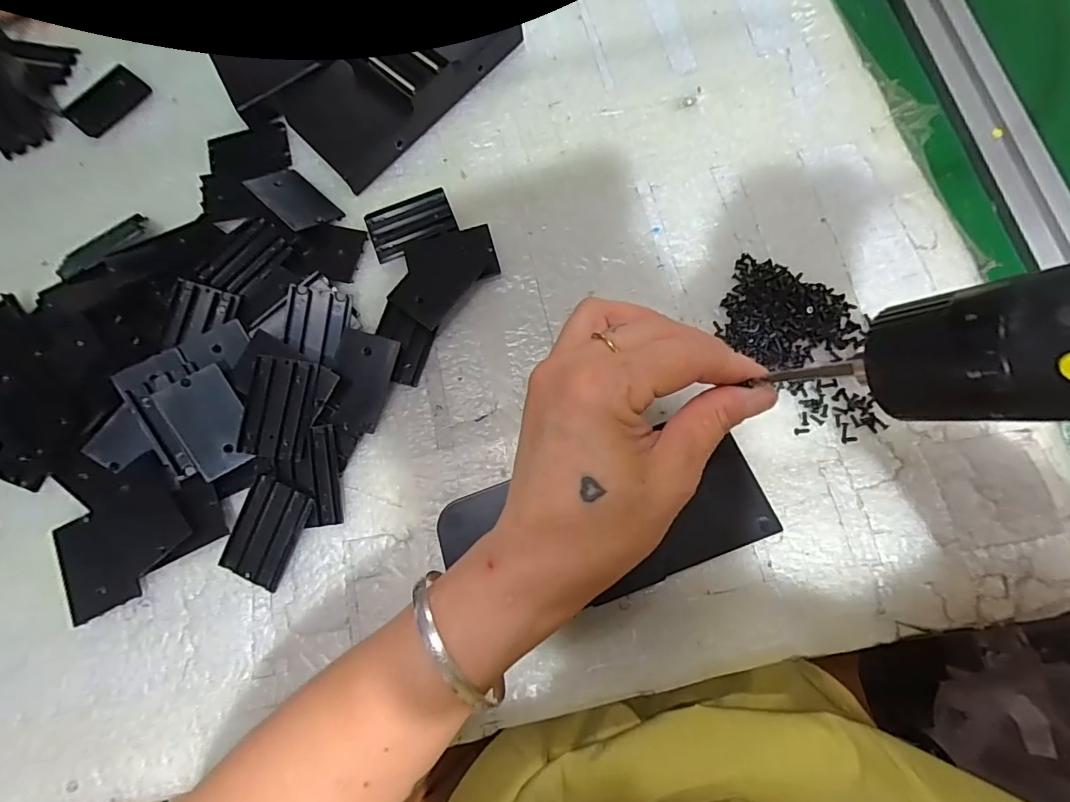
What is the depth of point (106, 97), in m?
0.347
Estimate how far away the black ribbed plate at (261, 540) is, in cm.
26.4
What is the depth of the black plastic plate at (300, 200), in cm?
31.5
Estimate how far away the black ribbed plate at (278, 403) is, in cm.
26.8
